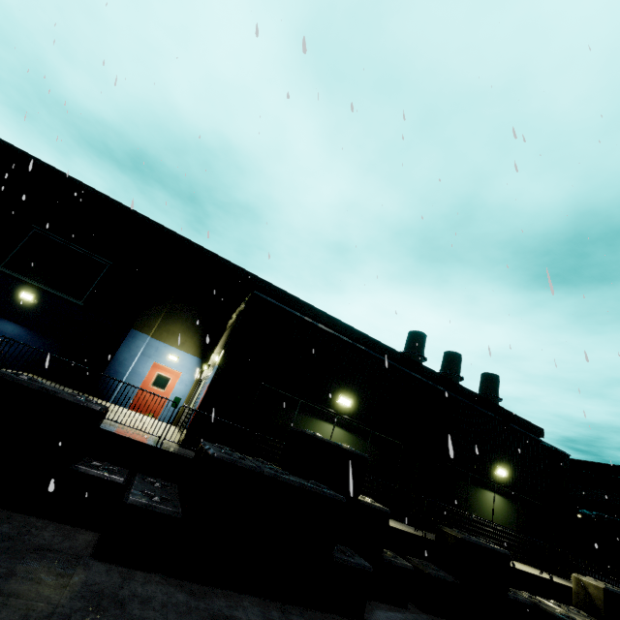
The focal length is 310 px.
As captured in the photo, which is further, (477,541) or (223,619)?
(477,541)

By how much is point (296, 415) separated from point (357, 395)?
2420 mm

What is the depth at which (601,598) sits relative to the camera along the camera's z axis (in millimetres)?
10164

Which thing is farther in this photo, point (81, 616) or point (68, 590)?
point (68, 590)

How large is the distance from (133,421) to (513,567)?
1333cm

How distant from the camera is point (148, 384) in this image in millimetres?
15703

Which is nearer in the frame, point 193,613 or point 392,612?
point 193,613

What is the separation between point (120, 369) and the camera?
49.5 feet

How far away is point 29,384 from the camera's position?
556cm

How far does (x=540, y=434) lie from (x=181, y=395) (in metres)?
28.0

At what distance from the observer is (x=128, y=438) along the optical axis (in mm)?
6746

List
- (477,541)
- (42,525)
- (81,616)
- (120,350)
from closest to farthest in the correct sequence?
1. (81,616)
2. (42,525)
3. (477,541)
4. (120,350)

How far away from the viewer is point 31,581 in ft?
12.0

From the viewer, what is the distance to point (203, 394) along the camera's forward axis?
9.05 m

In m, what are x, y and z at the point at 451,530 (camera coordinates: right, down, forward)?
(4.06, 6.30, 8.87)

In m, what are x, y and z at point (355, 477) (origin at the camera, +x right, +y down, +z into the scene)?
(1.10, 4.09, 7.59)

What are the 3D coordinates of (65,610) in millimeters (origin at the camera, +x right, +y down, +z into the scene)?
(-2697, 3316, 3418)

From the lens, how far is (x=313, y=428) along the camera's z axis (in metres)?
10.4

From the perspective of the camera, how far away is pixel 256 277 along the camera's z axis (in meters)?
18.7

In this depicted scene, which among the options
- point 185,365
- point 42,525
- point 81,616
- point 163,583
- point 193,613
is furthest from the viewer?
point 185,365

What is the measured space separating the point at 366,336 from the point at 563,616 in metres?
14.5

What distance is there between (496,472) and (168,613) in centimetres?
1346

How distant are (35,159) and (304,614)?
21.2 meters
